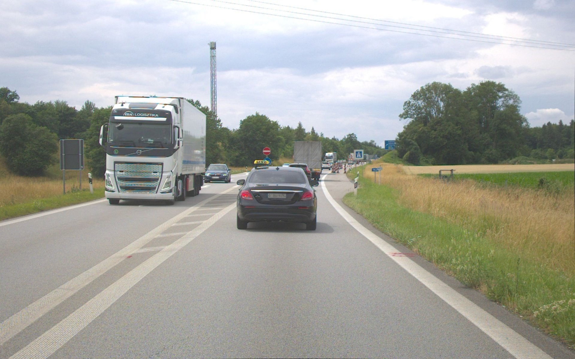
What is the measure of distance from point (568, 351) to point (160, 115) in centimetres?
3008

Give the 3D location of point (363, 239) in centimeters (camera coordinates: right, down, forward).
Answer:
(153, 124, 2022)

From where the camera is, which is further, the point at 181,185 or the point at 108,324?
the point at 181,185

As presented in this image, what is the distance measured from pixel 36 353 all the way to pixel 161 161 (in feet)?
96.9

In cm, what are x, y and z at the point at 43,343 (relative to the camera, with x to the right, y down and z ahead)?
(-200, 138, 848)

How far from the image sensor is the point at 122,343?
850cm

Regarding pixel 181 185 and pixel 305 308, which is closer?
pixel 305 308

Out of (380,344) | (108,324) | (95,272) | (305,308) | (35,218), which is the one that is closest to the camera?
(380,344)

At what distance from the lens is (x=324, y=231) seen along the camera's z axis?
22.4 metres

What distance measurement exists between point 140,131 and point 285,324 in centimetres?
3000

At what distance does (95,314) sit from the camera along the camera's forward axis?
10034 mm

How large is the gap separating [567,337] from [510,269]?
4.37 metres

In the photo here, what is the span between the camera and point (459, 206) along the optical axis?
31.4 metres

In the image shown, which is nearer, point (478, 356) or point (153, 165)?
point (478, 356)

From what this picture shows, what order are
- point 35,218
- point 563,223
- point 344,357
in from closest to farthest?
point 344,357, point 563,223, point 35,218

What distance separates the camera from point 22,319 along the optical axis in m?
9.76

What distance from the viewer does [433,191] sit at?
41.1 metres

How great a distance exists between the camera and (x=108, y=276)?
13.4 m

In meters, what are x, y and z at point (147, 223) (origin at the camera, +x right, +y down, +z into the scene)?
(-3.26, 1.13, 24.23)

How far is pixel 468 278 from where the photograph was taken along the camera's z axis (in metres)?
12.7

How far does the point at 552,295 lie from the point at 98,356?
4.94 metres

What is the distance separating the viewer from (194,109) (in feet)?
133

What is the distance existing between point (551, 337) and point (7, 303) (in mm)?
5571
